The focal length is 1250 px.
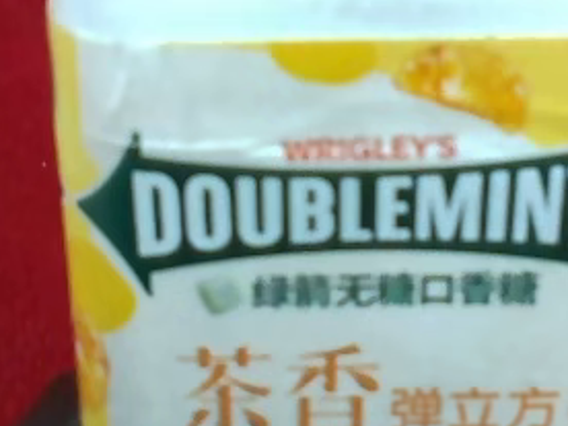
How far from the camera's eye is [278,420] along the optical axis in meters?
0.08

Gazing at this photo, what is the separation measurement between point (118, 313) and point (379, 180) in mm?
19

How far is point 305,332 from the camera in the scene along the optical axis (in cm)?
8.0

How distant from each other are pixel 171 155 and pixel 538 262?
0.02 meters

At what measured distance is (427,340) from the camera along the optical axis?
80mm

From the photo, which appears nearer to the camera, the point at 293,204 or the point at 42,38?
the point at 293,204

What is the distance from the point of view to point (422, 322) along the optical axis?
3.14 inches

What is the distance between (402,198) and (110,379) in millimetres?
23

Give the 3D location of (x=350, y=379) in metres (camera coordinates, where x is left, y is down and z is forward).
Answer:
(-0.004, 0.011, 0.081)

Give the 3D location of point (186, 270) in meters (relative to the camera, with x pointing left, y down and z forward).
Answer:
(0.006, 0.004, 0.078)

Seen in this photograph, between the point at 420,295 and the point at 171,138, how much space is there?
0.061 ft

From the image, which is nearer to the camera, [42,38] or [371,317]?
[371,317]

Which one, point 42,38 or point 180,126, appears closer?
point 180,126

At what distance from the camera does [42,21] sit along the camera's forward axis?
0.42 metres

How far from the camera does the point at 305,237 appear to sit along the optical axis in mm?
77

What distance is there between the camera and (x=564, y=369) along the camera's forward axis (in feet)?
0.27

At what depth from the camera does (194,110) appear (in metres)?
0.07

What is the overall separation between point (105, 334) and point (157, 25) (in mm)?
22

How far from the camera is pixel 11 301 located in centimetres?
38.5

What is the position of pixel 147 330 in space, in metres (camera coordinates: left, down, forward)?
(0.009, 0.007, 0.080)
